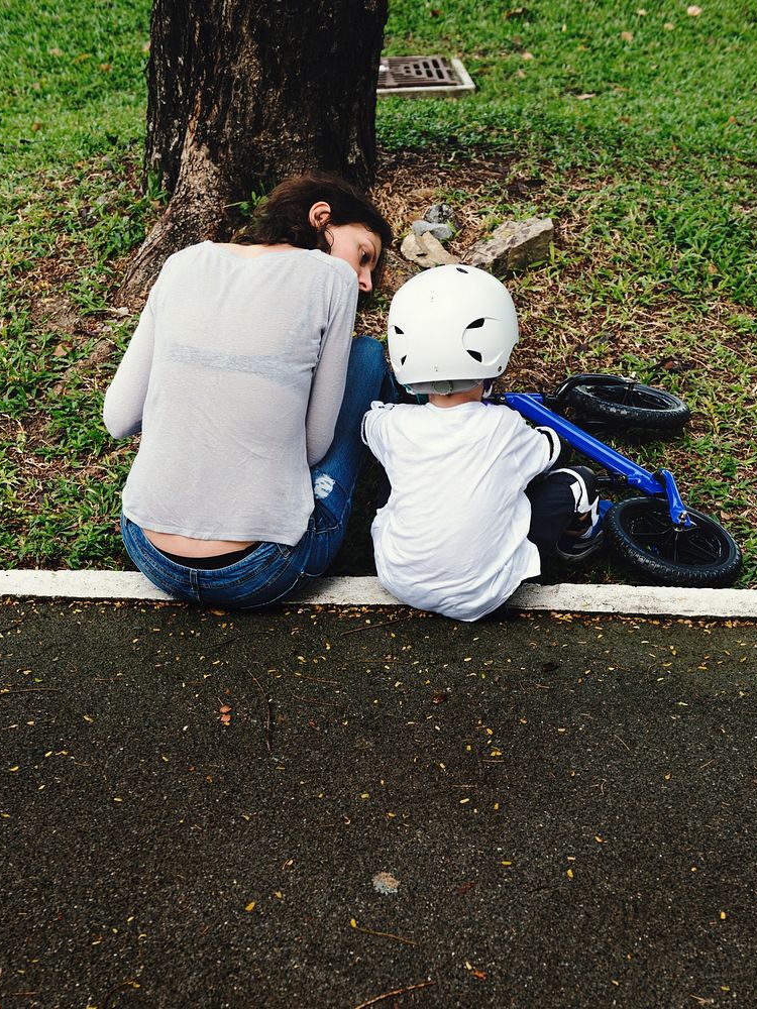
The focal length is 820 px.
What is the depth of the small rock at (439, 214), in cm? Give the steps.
Opposite edges: (423, 215), (453, 215)
Actual size ≈ 17.8 cm
Size in the image = 453 - 423 = 30 px
Depth = focal length * actual size / size in the image = 820 * 17.8 / 30 = 486.5 cm
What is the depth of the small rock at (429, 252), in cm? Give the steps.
Opposite edges: (410, 231), (449, 264)
Actual size ≈ 28.6 cm
Size in the image = sqrt((449 - 410)^2 + (264 - 231)^2) = 51 px
Depth = focal length * actual size / size in the image = 820 * 28.6 / 51 = 459.8 cm
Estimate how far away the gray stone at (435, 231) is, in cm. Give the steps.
Opposite edges: (411, 228), (453, 233)
Actual size ≈ 24.8 cm
Size in the image = sqrt((453 - 411)^2 + (233 - 228)^2) = 42 px
Depth = focal length * actual size / size in the image = 820 * 24.8 / 42 = 484.2 cm
